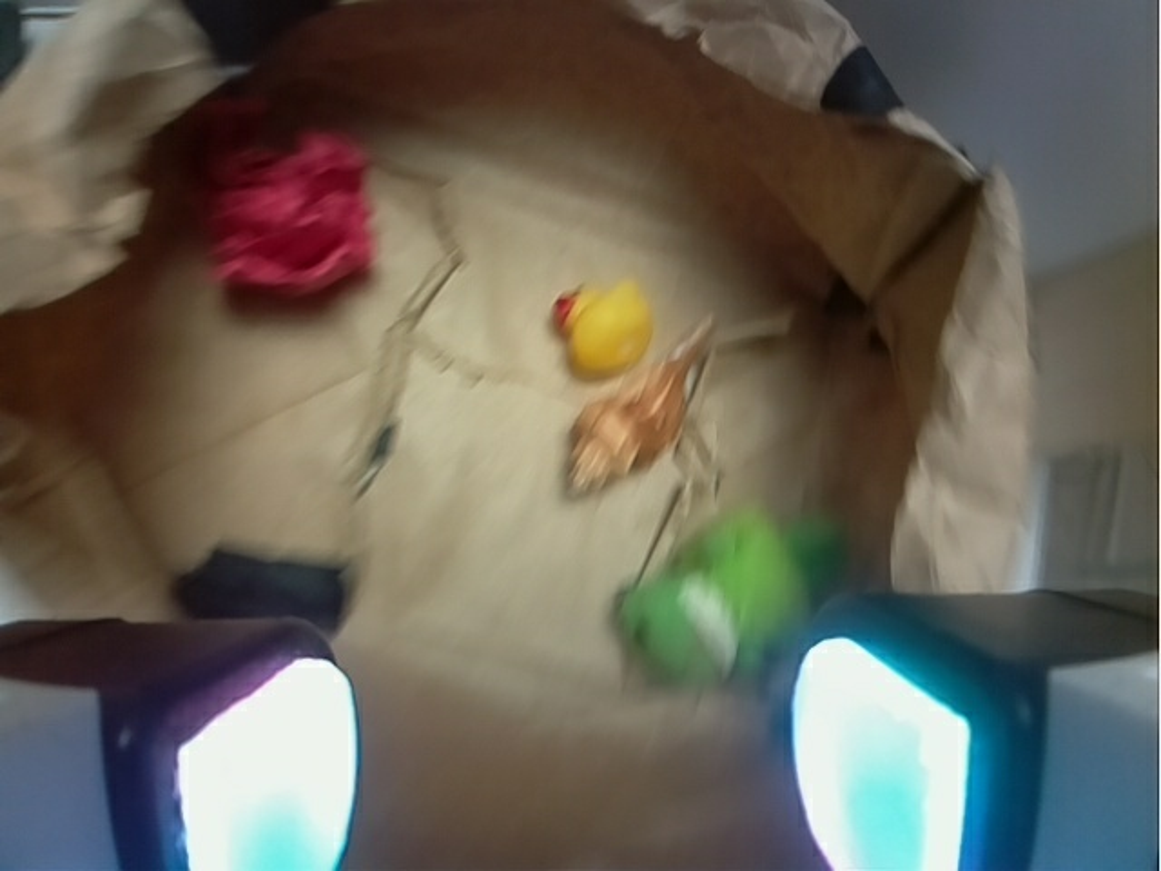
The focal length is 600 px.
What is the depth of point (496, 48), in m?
0.200
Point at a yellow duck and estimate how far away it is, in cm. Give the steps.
Pixel: (606, 325)
Edges: (592, 289), (623, 370)
Apparent span = sqrt((623 - 592)**2 + (370 - 289)**2) = 87 px
Real span ~ 3.2 cm
Distance from the camera = focal length * real span / apparent span = 600 * 3.2 / 87 = 22.1 cm
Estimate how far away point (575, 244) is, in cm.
22.9
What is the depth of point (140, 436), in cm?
19.2
